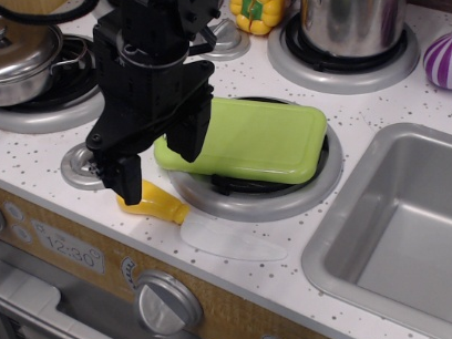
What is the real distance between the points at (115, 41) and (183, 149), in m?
0.112
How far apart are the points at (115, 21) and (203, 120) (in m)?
0.088
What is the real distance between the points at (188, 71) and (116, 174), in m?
0.081
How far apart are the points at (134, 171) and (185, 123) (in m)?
0.063
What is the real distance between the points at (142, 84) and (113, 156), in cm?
4.7
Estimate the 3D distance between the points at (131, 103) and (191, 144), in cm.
7.0
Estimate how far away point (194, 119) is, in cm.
43.3
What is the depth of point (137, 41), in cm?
35.8
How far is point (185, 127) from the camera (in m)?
0.446
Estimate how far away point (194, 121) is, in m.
0.435
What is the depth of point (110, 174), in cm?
40.5
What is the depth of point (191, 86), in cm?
41.4
